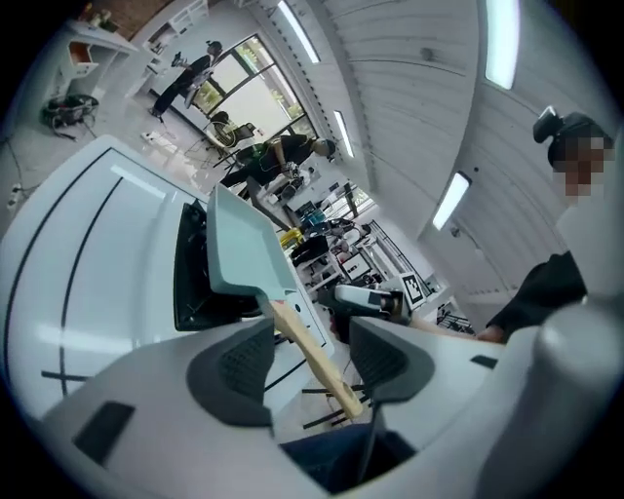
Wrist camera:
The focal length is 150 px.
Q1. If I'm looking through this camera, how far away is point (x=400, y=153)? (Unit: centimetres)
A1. 213.7

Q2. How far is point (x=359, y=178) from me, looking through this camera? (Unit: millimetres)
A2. 4126

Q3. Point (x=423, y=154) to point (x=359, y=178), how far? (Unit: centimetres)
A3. 256.1

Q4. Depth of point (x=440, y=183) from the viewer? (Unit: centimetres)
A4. 174.8

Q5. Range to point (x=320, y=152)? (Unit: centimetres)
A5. 163.0

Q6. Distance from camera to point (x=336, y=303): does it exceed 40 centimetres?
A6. No.

